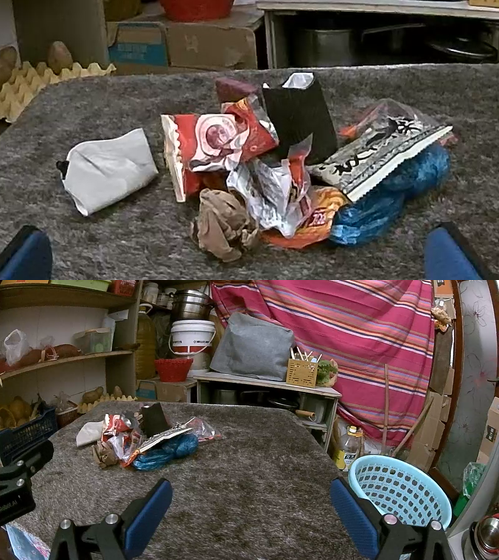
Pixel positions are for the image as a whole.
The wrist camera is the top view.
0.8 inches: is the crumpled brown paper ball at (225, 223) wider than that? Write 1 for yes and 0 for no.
1

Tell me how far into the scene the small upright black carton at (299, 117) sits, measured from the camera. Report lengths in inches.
14.9 inches

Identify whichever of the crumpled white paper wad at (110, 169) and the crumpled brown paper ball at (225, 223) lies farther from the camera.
The crumpled white paper wad

